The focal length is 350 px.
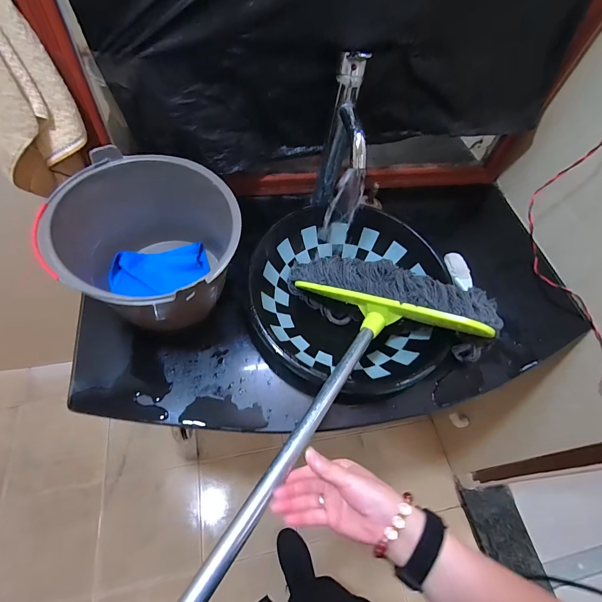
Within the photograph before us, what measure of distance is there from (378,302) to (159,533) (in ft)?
3.51

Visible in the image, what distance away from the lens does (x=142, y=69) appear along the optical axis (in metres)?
0.54

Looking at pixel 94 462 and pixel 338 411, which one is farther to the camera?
pixel 94 462

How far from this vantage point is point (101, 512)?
1106 millimetres

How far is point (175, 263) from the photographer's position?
0.68 meters

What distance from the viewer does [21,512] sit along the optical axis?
110.0 cm

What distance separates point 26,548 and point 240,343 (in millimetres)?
1069

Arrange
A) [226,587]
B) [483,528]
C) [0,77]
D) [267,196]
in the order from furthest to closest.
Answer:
1. [483,528]
2. [226,587]
3. [267,196]
4. [0,77]

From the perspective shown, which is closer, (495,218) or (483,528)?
(495,218)

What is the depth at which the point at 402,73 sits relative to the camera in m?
0.64

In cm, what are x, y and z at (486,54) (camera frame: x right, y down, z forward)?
(33.8, -45.0, 63.2)

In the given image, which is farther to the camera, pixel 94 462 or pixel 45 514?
pixel 94 462

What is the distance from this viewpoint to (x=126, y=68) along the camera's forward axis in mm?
547

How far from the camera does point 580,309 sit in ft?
2.38

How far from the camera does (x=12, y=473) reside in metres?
1.14

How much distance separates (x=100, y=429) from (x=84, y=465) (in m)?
0.13

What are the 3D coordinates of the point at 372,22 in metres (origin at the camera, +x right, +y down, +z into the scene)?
(0.120, -0.468, 0.582)

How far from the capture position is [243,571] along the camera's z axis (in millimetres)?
1067

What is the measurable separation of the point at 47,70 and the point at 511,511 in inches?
65.85

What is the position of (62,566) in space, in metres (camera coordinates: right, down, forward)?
(-0.708, 0.790, 1.029)

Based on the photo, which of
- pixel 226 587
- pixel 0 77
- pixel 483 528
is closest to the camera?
pixel 0 77

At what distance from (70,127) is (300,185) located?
44.1cm

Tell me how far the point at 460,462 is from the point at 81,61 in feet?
4.85
